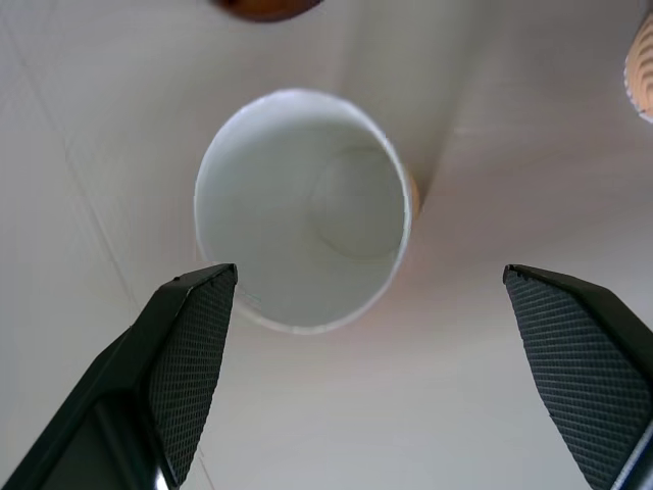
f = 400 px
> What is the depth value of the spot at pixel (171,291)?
7.6 centimeters.
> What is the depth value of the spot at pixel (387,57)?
19.3 centimeters.
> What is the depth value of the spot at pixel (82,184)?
28.2 centimeters.
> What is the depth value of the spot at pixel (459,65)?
18.3 centimeters.
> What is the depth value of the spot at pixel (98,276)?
29.5 centimeters.
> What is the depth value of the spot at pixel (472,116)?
18.5 centimeters.
